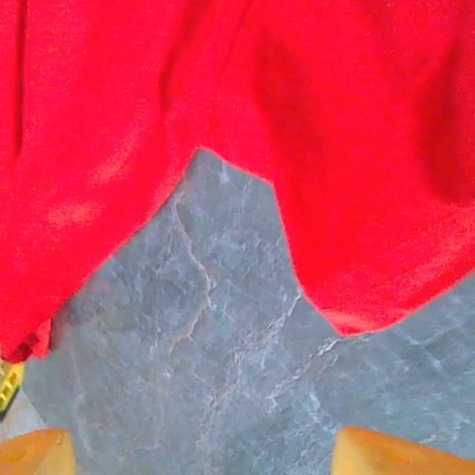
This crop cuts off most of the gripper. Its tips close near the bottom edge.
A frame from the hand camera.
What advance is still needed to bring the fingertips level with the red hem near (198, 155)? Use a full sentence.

Measured along the approach axis, the fingertips are short of the red hem near (198, 155) by 17.3 cm.

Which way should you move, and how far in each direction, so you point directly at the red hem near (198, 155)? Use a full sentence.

The horizontal and vertical correction to target the red hem near (198, 155) is 0.1 cm to the left and 0.6 cm up.

